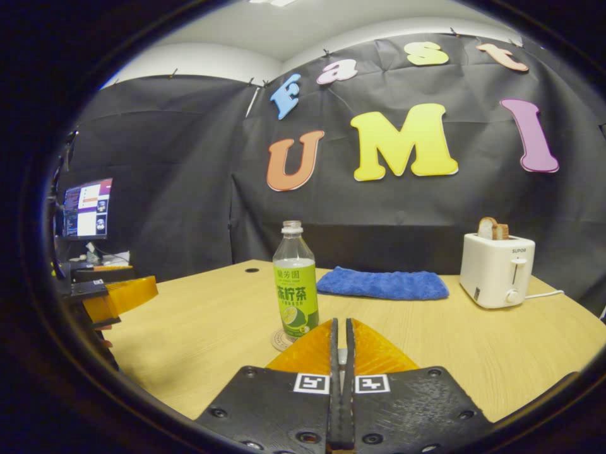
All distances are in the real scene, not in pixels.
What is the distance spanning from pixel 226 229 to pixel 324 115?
0.84 m

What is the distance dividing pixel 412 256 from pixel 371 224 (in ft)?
0.58

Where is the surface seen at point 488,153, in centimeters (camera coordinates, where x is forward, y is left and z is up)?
(35.1, -51.1, 25.6)

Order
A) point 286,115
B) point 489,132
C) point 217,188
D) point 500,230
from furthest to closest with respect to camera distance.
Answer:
point 217,188 → point 286,115 → point 489,132 → point 500,230

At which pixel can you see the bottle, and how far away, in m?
[295, 289], 0.247 m

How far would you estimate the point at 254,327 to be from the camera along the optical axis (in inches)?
12.73

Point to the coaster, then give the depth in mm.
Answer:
[279, 341], 270 mm

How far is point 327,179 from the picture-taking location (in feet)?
2.41

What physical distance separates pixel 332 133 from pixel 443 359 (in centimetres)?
86.2

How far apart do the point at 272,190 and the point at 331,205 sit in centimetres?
33.6

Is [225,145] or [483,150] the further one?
[225,145]

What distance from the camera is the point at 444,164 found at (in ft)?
1.51

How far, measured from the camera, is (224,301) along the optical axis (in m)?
0.45

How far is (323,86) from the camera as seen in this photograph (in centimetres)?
78.3

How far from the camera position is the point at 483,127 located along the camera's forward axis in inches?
13.61

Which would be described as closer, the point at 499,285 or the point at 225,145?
the point at 499,285

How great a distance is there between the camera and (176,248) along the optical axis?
2.992 ft

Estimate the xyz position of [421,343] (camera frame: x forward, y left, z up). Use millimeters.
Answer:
(216, -168, -204)

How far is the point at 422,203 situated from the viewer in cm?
51.3
